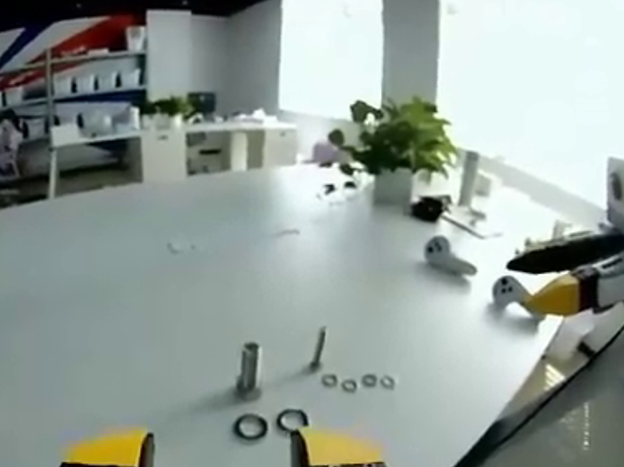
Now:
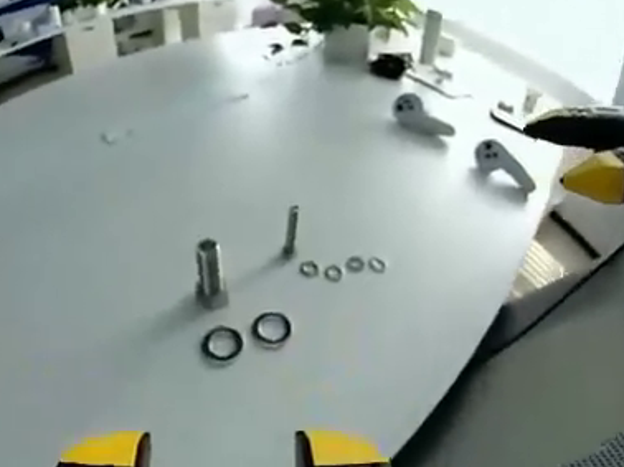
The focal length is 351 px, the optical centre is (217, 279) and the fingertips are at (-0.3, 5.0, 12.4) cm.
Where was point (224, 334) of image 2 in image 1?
[253, 420]
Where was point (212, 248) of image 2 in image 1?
[255, 349]
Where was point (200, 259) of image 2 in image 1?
[244, 356]
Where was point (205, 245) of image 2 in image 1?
[250, 346]
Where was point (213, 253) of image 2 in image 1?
[255, 353]
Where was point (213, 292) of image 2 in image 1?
[250, 386]
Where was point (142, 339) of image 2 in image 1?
[182, 413]
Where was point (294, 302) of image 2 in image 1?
[314, 404]
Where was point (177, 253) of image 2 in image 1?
[223, 353]
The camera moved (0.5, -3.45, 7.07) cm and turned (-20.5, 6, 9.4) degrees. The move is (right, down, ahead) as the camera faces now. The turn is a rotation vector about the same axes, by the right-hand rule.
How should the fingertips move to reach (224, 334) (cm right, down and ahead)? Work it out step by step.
In image 1: (253, 420)
Lens distortion: too large to triangulate
Depth by eye ~ 29.8 cm
Right of the camera = (x - centre x) * depth / focal length = (224 - 217) * 29.8 / 351 = 0.6 cm
Down from the camera = (y - centre y) * depth / focal length = (334 - 279) * 29.8 / 351 = 4.7 cm
Offset = (right, down, depth) - fingertips = (0.6, 4.7, 29.8) - (-0.3, 5.0, 12.4) = (0.9, -0.3, 17.4) cm
Would the fingertips close on that exact spot? no
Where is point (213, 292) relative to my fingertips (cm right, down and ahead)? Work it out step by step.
In image 1: (250, 386)
Lens distortion: too large to triangulate
Depth by eye ~ 30.6 cm
Right of the camera = (x - centre x) * depth / focal length = (213 - 217) * 30.6 / 351 = -0.3 cm
Down from the camera = (y - centre y) * depth / focal length = (292 - 279) * 30.6 / 351 = 1.1 cm
Offset = (right, down, depth) - fingertips = (-0.3, 1.1, 30.6) - (-0.3, 5.0, 12.4) = (0.0, -3.9, 18.2) cm
Would the fingertips close on that exact spot? no
